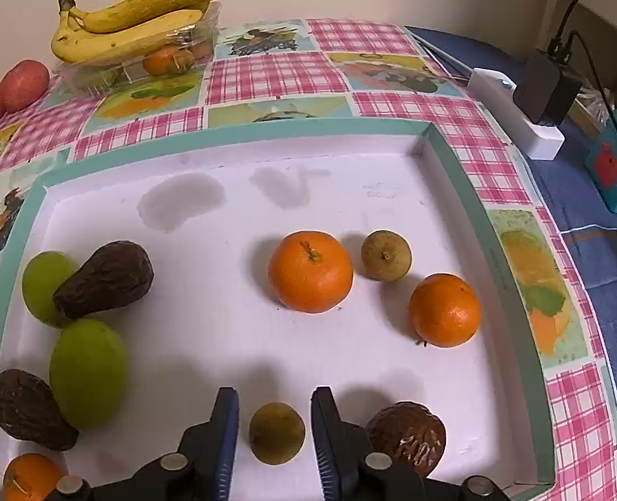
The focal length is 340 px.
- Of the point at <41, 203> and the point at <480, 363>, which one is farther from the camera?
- The point at <41, 203> is further.
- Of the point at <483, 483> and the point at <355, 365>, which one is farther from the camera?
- The point at <355, 365> is further.
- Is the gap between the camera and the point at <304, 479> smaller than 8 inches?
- Yes.
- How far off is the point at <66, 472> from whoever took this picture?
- Its depth is about 4.5 inches.
